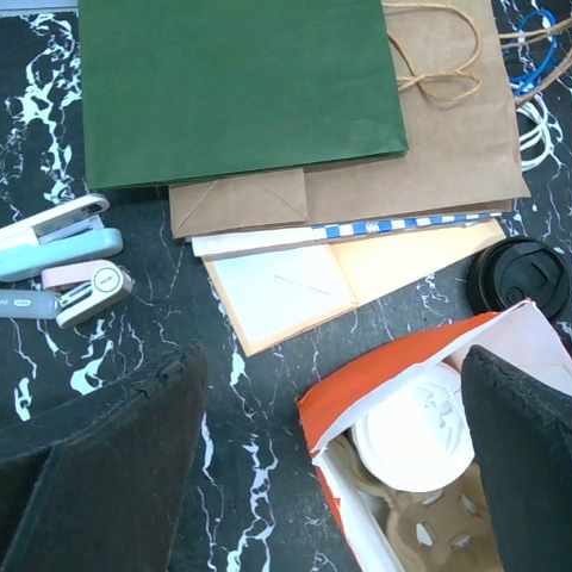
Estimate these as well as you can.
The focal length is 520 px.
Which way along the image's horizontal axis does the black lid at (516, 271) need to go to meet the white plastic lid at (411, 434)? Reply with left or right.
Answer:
left
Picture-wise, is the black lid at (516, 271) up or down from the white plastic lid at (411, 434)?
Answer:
up
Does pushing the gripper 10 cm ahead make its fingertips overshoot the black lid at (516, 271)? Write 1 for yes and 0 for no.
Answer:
0
